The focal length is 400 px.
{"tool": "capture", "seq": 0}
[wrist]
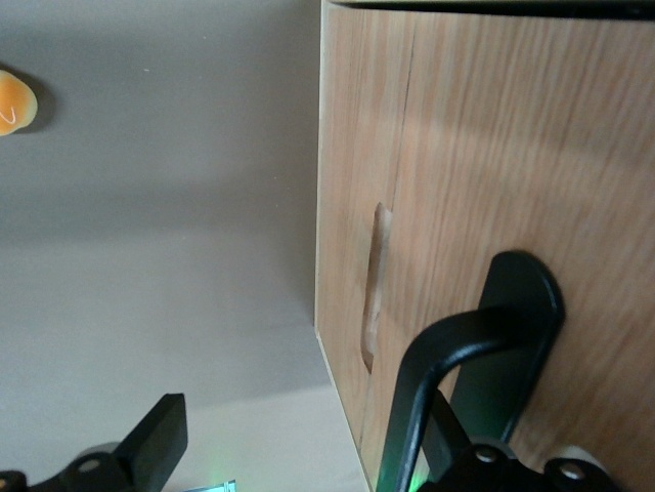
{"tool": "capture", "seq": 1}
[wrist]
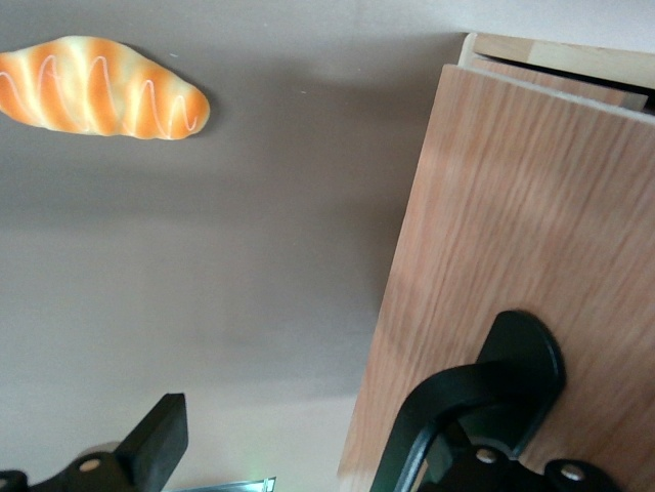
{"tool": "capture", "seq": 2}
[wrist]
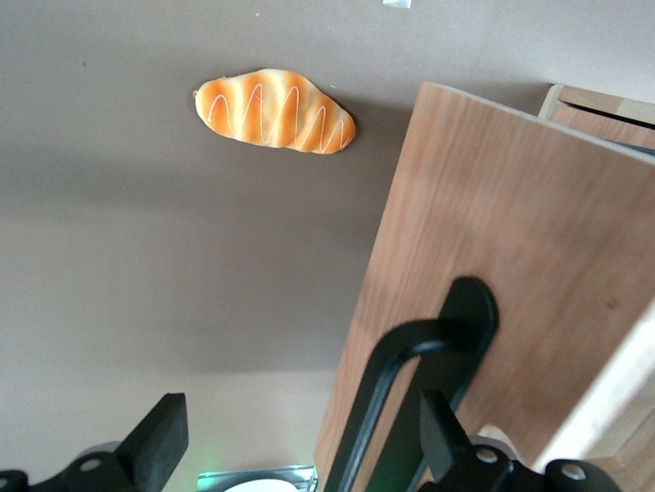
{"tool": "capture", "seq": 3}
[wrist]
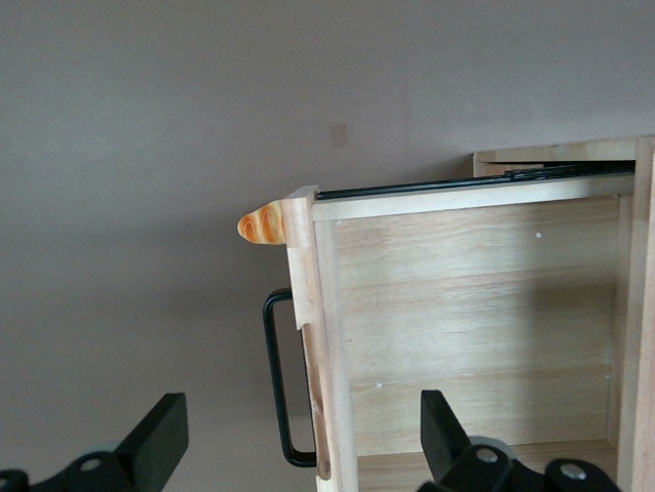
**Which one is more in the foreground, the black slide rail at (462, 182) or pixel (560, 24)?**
black slide rail at (462, 182)

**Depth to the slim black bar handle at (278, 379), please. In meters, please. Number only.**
0.343

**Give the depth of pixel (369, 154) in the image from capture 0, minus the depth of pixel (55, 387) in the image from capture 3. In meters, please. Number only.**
-0.409

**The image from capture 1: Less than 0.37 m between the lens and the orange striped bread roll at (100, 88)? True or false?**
True.

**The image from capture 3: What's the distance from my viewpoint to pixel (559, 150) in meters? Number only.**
0.333

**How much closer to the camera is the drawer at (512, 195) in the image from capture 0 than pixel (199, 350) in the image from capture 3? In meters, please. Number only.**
0.504

